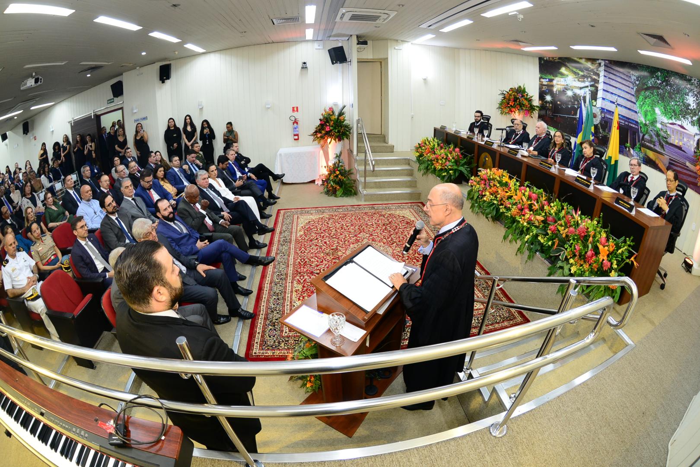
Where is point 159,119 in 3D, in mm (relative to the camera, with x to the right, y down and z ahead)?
(-5084, -3053, 10328)

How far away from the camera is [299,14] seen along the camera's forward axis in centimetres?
662

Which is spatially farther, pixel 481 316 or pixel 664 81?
pixel 664 81

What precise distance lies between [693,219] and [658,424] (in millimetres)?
7383

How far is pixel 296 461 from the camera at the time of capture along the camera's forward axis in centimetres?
152

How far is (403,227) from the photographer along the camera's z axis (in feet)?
22.0

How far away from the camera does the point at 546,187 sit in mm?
4930

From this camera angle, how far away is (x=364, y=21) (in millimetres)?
7293

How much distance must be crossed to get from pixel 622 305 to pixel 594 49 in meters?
6.56

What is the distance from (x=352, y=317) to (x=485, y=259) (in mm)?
3663

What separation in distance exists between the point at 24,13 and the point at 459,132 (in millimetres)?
7046

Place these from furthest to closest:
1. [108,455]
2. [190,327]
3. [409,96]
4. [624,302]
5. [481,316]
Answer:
[409,96], [481,316], [624,302], [190,327], [108,455]

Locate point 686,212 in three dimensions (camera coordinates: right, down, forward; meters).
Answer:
(3.89, -0.25, 4.48)

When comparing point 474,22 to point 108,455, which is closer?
point 108,455

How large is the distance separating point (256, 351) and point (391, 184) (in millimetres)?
5559

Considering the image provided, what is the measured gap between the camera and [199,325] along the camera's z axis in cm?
158

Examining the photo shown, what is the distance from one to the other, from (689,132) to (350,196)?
6.74 meters

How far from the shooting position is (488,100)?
11.3m

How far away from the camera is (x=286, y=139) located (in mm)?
10703

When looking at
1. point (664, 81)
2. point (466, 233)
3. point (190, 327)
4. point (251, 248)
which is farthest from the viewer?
point (664, 81)

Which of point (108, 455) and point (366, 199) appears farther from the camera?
point (366, 199)

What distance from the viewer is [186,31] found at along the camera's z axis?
6680mm

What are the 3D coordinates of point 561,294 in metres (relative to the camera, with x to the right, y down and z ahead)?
(2.02, 0.58, 3.68)
